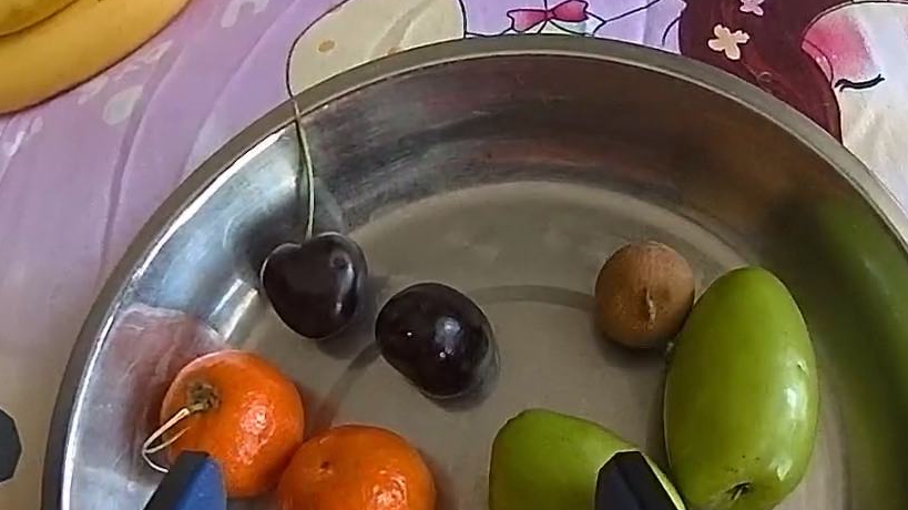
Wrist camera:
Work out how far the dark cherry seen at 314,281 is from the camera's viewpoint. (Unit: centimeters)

17.8cm

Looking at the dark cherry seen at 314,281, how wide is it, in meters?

0.028m

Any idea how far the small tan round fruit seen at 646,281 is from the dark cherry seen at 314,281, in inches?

3.3in

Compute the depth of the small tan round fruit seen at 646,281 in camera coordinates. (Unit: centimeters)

15.7cm

